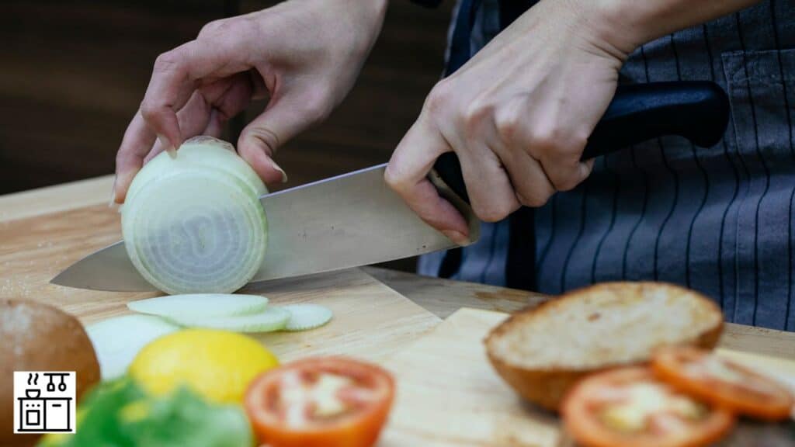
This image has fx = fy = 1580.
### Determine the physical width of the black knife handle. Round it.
3 cm.

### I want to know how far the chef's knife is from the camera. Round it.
81 cm.

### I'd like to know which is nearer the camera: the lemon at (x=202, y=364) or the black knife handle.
The lemon.

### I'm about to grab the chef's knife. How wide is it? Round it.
5 cm.

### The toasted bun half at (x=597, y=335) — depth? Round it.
61 cm.

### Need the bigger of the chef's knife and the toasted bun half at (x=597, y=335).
The chef's knife.

